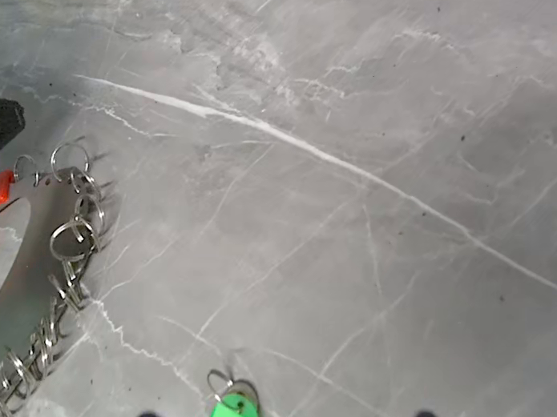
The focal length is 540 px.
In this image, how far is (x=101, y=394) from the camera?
0.259m

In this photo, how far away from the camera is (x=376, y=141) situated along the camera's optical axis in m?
0.232

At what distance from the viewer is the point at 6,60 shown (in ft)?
1.291

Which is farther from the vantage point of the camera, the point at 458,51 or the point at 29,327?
the point at 29,327

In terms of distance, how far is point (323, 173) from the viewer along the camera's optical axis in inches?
9.41

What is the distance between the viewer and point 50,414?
0.884 feet

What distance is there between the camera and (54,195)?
0.312 metres

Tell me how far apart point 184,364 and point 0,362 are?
0.116 m

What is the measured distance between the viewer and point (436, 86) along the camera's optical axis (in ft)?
0.743

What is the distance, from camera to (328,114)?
0.809ft

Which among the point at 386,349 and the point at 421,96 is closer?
the point at 386,349

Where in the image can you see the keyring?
[8,326]

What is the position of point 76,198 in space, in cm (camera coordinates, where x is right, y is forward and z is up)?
(-11.2, 30.4, 0.7)

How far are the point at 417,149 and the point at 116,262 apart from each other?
0.519ft

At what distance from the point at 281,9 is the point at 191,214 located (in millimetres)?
113

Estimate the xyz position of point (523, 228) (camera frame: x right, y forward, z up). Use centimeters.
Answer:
(8.8, 19.5, -0.5)

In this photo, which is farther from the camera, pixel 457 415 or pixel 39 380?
pixel 39 380

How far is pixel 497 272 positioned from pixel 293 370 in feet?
0.275
